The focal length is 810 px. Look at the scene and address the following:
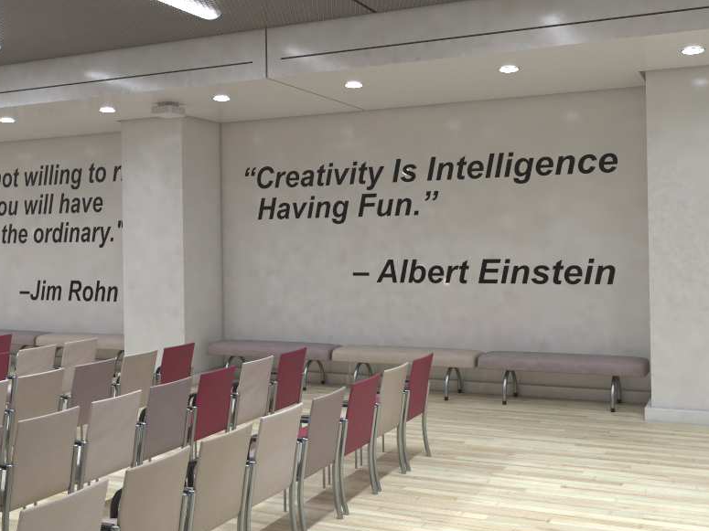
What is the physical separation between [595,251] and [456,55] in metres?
3.12

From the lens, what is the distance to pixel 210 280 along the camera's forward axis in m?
11.1

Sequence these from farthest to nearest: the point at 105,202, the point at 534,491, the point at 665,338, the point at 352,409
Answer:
1. the point at 105,202
2. the point at 665,338
3. the point at 534,491
4. the point at 352,409

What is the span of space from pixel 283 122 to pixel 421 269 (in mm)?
2768

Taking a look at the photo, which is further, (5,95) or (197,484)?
(5,95)

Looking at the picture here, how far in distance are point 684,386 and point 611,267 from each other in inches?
64.5

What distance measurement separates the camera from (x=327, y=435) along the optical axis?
5.24m

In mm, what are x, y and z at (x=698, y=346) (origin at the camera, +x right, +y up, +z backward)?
(3372, -799, -7873)

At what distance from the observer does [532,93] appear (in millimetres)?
9156

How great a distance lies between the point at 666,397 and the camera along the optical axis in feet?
26.3

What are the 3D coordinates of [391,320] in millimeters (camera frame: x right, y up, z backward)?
(463, -689, -10232)

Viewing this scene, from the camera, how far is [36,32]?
8.21 metres

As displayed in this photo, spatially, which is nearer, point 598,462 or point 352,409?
point 352,409

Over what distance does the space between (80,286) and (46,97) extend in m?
3.82

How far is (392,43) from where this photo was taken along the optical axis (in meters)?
7.52

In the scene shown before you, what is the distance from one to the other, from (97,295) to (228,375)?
6.64 metres

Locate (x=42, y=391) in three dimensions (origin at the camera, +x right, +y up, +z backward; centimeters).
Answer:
(-237, -96, -631)

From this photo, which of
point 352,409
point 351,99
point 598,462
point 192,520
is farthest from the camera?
point 351,99

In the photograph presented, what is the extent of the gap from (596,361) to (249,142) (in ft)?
17.8

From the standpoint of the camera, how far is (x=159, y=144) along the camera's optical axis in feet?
35.0

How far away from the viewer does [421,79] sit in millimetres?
8292

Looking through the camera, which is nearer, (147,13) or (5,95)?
(147,13)

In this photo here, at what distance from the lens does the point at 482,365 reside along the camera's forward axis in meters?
9.13
